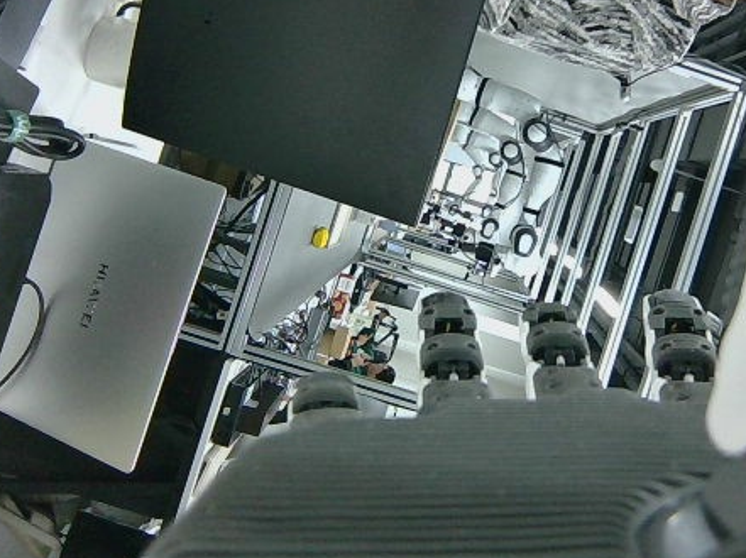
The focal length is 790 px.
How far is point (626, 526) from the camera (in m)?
0.09
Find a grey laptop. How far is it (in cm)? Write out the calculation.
Pixel: (129, 224)
Edge pixels: (54, 436), (145, 162)
Size in pixels = sqrt((145 - 54)^2 + (436 - 162)^2) = 289 px
Real size ≈ 30.9 cm
Depth = focal length * real size / size in pixels = 790 * 30.9 / 289 = 84.5 cm
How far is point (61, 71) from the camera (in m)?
0.85
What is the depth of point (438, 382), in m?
0.20
